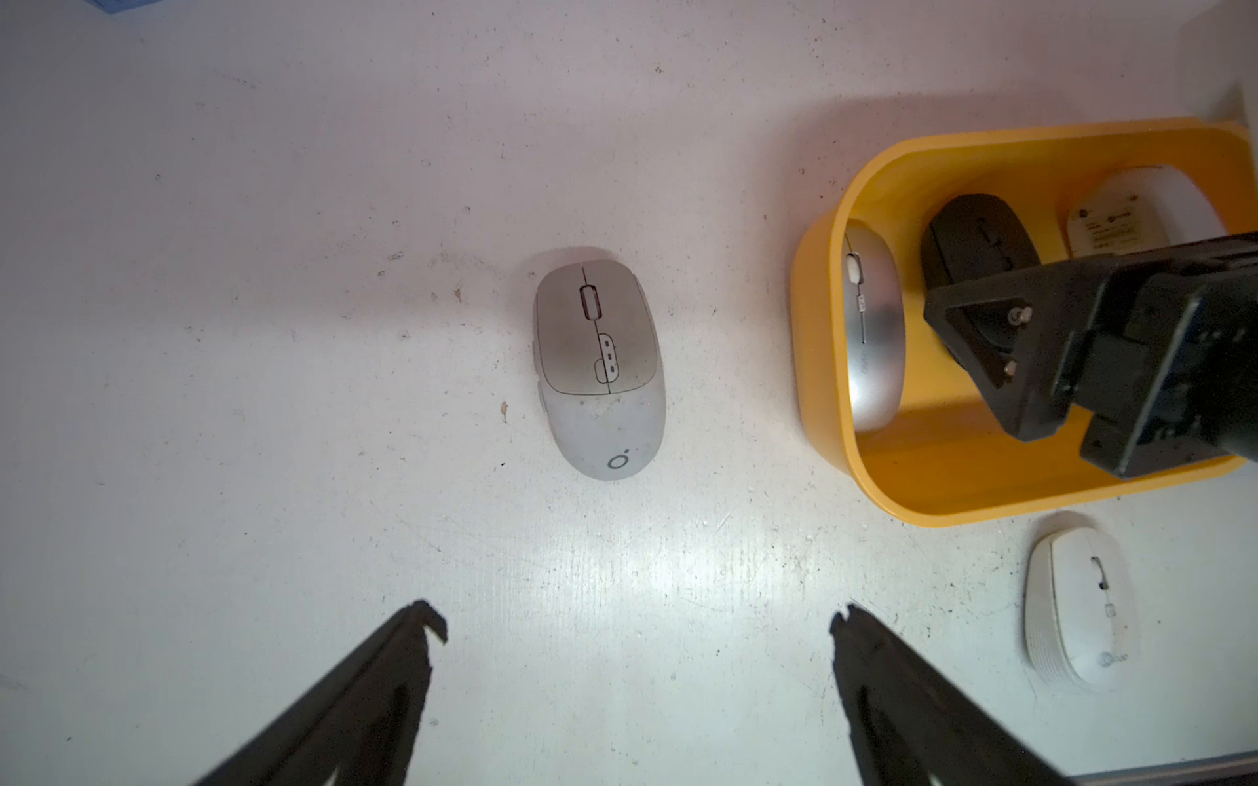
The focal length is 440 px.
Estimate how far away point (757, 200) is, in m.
0.251
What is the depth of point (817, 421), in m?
0.231
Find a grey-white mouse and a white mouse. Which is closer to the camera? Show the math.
Grey-white mouse: at (596, 348), depth ~ 21.1 cm
White mouse: at (1081, 598), depth ~ 26.7 cm
Depths: 21.1 < 26.7
Answer: grey-white mouse
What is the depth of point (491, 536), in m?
0.242
